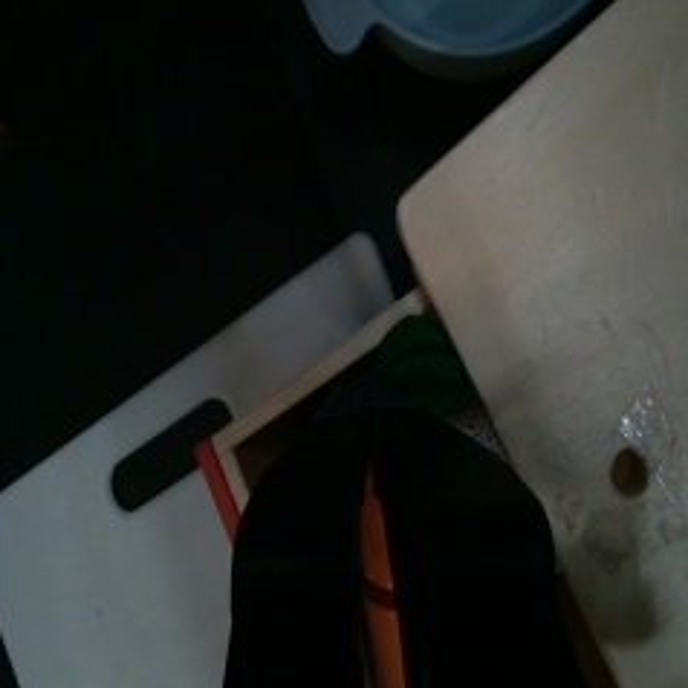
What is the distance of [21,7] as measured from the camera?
26.8 cm

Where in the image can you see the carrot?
(374,576)

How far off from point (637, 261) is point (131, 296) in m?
0.24

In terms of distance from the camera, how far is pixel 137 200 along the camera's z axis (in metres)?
0.25

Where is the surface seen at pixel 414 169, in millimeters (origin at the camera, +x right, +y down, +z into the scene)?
(34, -64, 221)

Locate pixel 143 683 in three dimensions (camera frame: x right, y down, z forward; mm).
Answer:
(-113, 143, 251)

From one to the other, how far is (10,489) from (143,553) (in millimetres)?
93

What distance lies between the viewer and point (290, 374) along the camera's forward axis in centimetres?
23.2

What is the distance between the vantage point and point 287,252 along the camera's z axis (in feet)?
0.76

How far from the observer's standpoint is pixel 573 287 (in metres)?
0.11

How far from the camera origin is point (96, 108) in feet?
0.84

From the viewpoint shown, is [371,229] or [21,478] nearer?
[371,229]

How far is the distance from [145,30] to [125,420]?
0.16 m

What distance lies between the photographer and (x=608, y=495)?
0.11 meters

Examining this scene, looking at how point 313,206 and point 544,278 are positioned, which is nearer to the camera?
point 544,278

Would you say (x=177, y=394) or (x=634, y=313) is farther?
(x=177, y=394)

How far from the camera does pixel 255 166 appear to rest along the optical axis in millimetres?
237

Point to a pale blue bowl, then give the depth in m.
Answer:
(449, 10), 0.218 m

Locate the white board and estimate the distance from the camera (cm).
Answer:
(145, 568), 25.0 cm

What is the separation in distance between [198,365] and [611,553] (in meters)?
0.20
